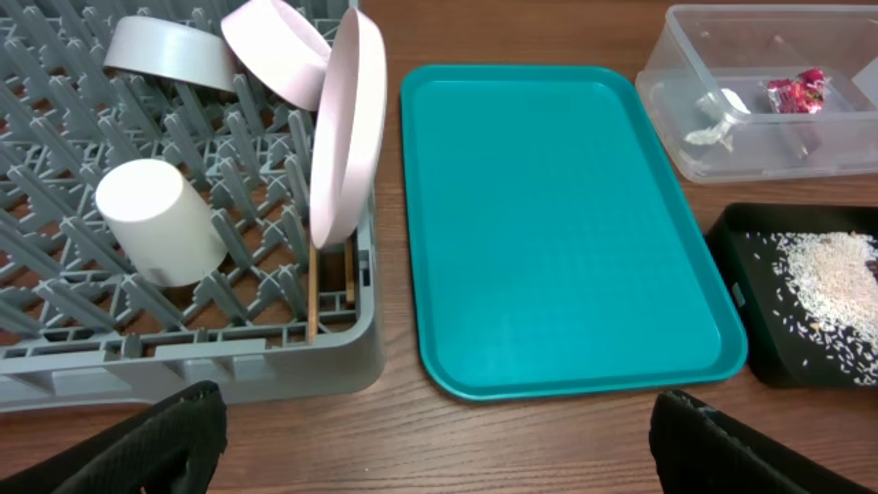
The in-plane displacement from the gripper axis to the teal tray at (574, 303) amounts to 127 millimetres right and 162 millimetres down.
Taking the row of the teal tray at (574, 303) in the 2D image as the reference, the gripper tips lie below it.
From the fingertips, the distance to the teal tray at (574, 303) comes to 354 millimetres.
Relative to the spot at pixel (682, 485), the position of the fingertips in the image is higher.
